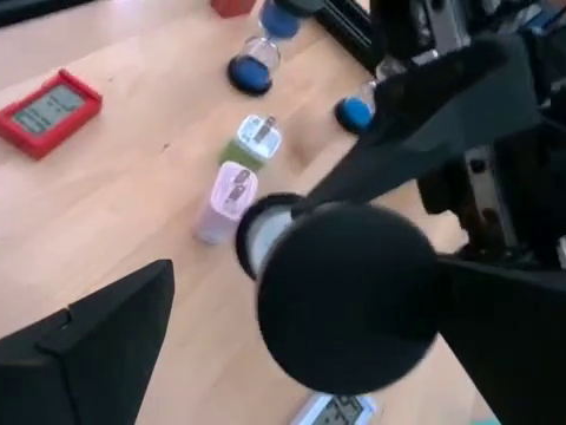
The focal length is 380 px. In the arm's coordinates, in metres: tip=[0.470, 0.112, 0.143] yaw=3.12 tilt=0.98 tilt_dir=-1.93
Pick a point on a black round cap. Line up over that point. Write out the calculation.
Black round cap: at (347, 306)
Where the gripper would land: (304, 277)
Error right in the picture ~ 0.000 m
Error up in the picture ~ -0.014 m
Picture right, in the arm's axes = (cos(yaw), sin(yaw)) = (cos(3.12), sin(3.12)) = (-1.000, 0.022)
Picture up, in the arm's axes = (-sin(yaw), cos(yaw)) = (-0.022, -1.000)
Move = error right * picture right + error up * picture up = 0.000 * (-1.000, 0.022) + (-0.014) * (-0.022, -1.000) = (0.000, 0.014) m
Goal = tip + move = (0.470, 0.112) + (0.000, 0.014) = (0.470, 0.126) m
Length of the move = sqrt(0.000**2 + 0.014**2) = 0.014 m
Lined up before moving (within 0.02 m)? 0.014 < 0.02, so yes
